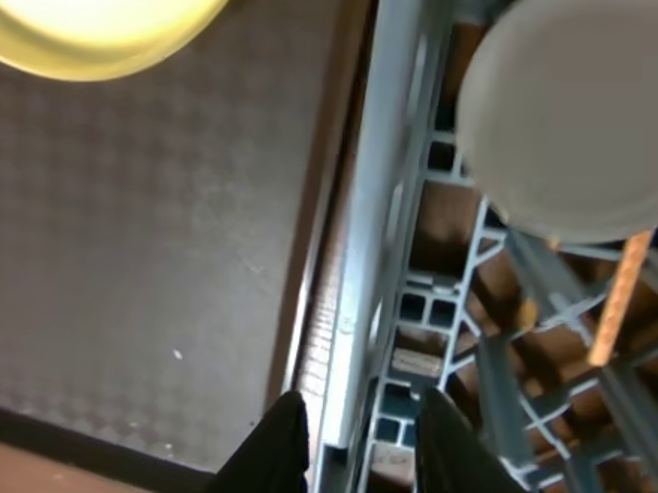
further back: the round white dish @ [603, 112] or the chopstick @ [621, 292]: The chopstick
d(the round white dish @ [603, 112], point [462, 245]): 5 in
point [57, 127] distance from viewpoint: 10 in
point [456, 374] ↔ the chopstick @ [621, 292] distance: 3 in
